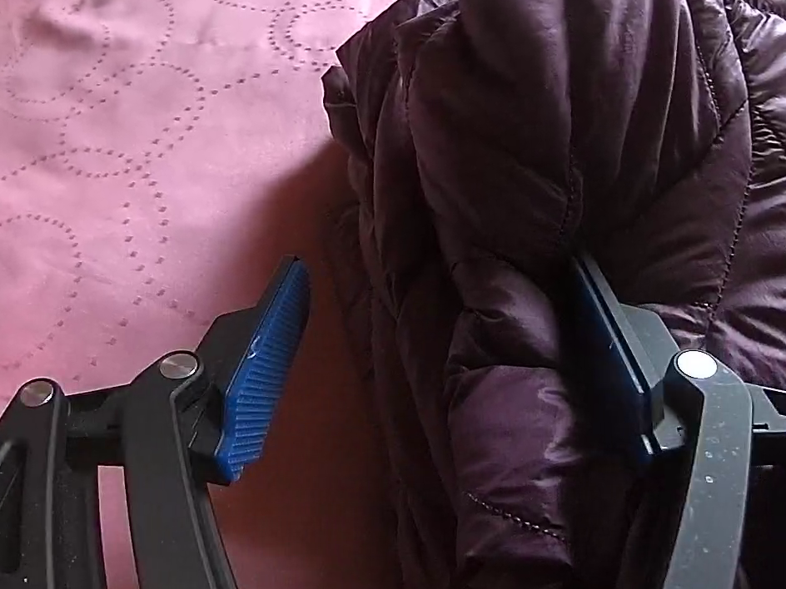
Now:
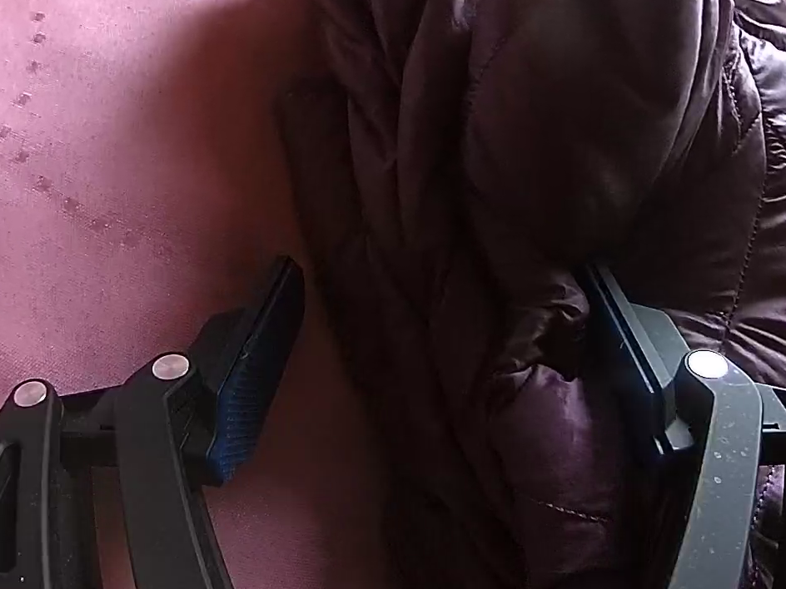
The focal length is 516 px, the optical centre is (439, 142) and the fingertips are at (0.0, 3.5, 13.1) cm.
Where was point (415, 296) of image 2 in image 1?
[395, 320]
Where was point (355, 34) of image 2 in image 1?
[357, 153]
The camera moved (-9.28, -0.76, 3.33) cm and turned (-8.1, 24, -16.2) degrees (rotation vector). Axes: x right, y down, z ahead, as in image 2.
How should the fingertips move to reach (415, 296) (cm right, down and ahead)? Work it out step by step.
In image 1: (395, 320)
Lens distortion: small
Corrected for the turn = (395, 320) rotated by (8.1, -24, 16.2) degrees = (117, 208)
Disparity in x = 117 - 415 = -298 px
Pixels from centre = 117 - 439 = -322 px
Depth = (focal length * move right - pixels from centre * move ahead) / disparity = (516 * (-9.28) - (-322) * 3.33) / (-298) = (-4788.48 - (-1072.26)) / (-298) = -3716.22 / (-298) = 12.5 cm
Right of the camera ≈ -0.6 cm
Down from the camera ≈ 3.9 cm
From the fingertips = (right, down, depth) - fingertips = (-0.6, 3.9, 12.5) - (0.0, 3.5, 13.1) = (-0.6, 0.4, -0.6) cm
Is that point where the fingertips would close? yes
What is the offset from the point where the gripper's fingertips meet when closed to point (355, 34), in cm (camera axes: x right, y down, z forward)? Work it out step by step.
In image 1: (357, 153)
Lens distortion: small
Corrected for the turn = (357, 153) rotated by (8.1, -24, 16.2) degrees = (116, 12)
Disparity in x = 116 - 355 = -239 px
Pixels from centre = 116 - 439 = -323 px
Depth = (focal length * move right - pixels from centre * move ahead) / disparity = (516 * (-9.28) - (-323) * 3.33) / (-239) = (-4788.48 - (-1075.59)) / (-239) = -3712.89 / (-239) = 15.5 cm
Right of the camera = (x - centre x) * depth / focal length = (355 - 439) * 15.5 / 516 = -2.5 cm
Down from the camera = (y - centre y) * depth / focal length = (34 - 142) * 15.5 / 516 = -3.2 cm
From the fingertips = (right, down, depth) - fingertips = (-2.5, -3.2, 15.5) - (0.0, 3.5, 13.1) = (-2.5, -6.7, 2.4) cm
Is that point where the fingertips would close? no
